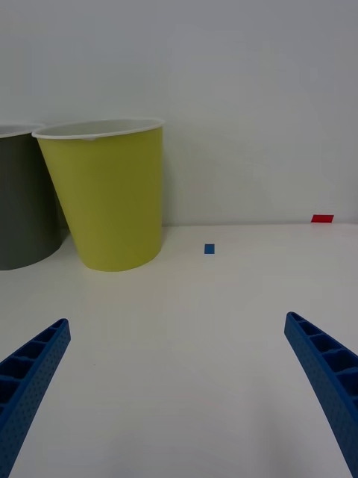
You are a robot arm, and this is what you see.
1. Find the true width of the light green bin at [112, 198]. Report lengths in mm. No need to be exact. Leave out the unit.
165
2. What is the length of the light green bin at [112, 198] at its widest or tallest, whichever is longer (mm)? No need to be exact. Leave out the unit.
280
